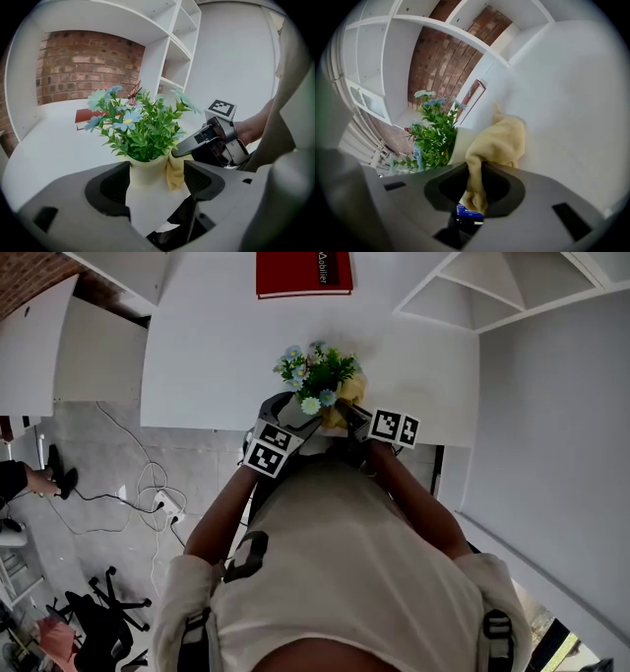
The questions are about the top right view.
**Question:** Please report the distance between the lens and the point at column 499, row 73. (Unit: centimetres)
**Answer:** Around 25.4 centimetres.

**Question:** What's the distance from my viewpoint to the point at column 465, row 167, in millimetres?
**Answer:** Around 91 millimetres.

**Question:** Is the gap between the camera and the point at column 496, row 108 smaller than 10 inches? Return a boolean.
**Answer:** True

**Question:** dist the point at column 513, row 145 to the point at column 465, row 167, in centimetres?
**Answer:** Around 8.0 centimetres.

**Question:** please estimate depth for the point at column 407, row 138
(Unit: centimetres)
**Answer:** Around 122.0 centimetres.

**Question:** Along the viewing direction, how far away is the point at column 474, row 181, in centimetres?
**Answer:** Around 9.2 centimetres.

